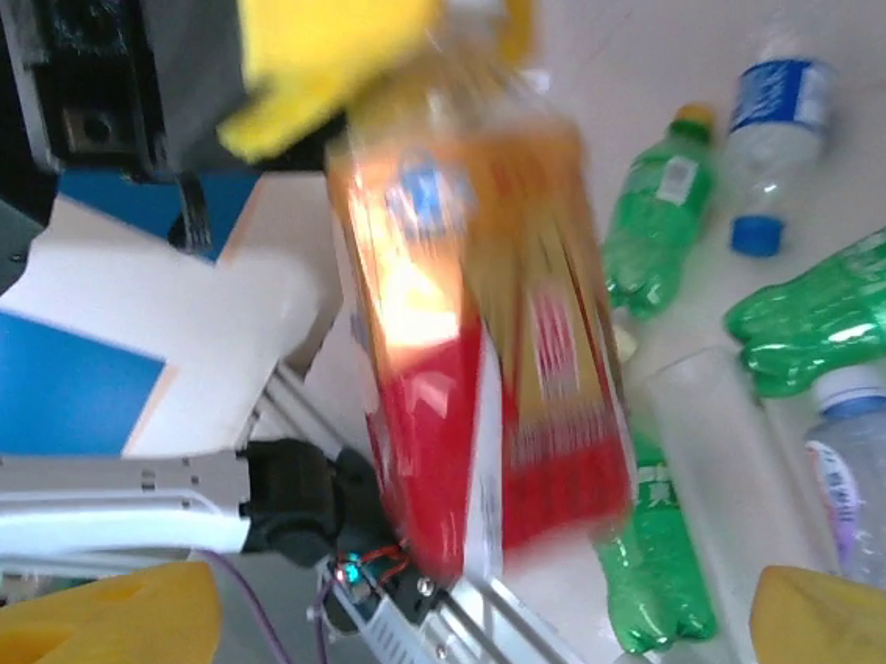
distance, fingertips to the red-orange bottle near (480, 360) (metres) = 0.047
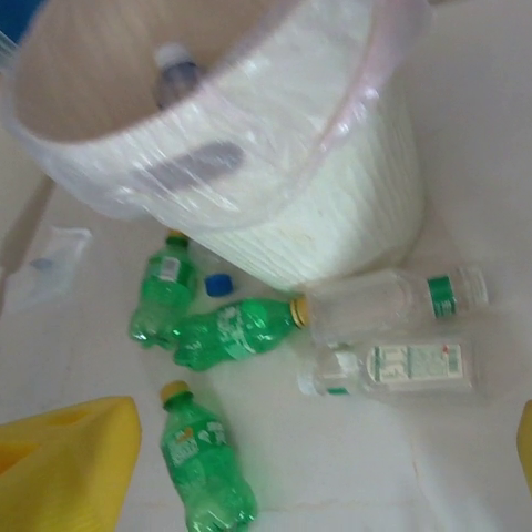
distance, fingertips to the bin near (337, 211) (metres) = 0.243
